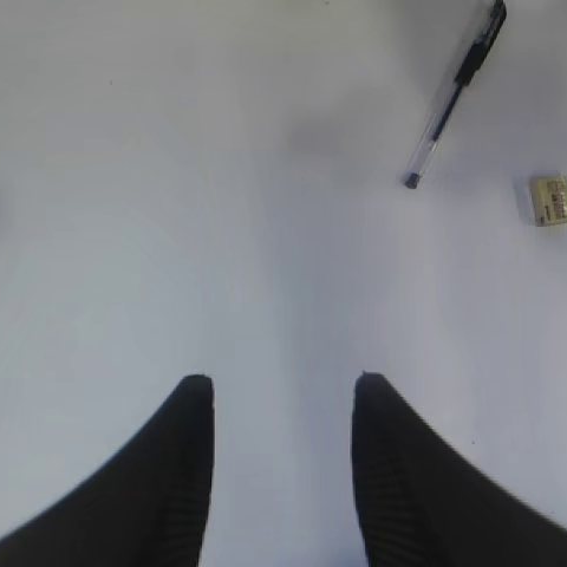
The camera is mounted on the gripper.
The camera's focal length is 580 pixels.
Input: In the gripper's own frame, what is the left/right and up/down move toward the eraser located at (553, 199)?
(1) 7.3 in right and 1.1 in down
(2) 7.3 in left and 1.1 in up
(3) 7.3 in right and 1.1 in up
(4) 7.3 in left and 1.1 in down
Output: 1
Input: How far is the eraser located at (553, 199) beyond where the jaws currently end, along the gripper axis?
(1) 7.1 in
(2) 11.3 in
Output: 2
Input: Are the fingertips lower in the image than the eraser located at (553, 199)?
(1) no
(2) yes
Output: 2
